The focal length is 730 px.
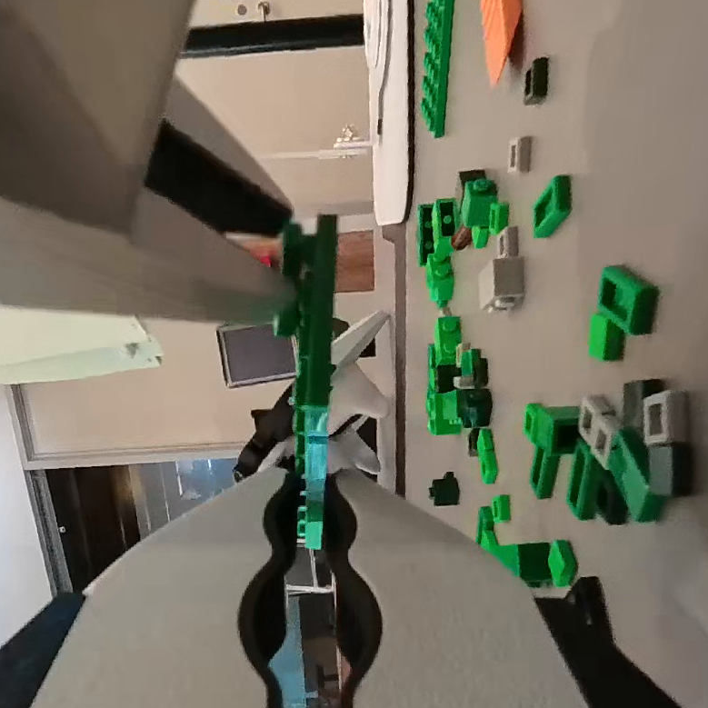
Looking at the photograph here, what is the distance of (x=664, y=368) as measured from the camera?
125 millimetres

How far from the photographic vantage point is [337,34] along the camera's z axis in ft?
5.11

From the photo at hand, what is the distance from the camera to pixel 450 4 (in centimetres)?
29.1

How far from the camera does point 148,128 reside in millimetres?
82

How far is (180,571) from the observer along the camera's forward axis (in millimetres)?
94

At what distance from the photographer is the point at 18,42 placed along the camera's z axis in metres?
0.07

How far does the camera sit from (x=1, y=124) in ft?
0.24

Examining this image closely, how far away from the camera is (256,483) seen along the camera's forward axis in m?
0.12
